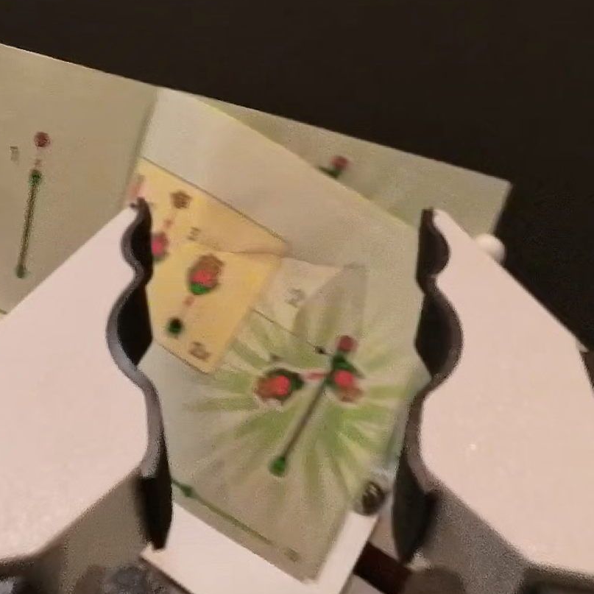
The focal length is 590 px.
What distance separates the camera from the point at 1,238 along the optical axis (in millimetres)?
222

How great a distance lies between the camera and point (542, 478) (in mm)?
72

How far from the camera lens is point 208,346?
17.8cm

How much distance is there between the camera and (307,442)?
0.17m

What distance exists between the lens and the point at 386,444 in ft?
0.60

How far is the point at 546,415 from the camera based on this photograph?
80 mm

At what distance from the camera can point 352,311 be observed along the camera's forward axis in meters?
0.18

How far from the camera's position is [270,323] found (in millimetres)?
178

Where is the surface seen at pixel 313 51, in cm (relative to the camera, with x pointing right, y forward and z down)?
(0.5, 18.2, -7.8)

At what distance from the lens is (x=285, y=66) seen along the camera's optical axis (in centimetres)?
18.5
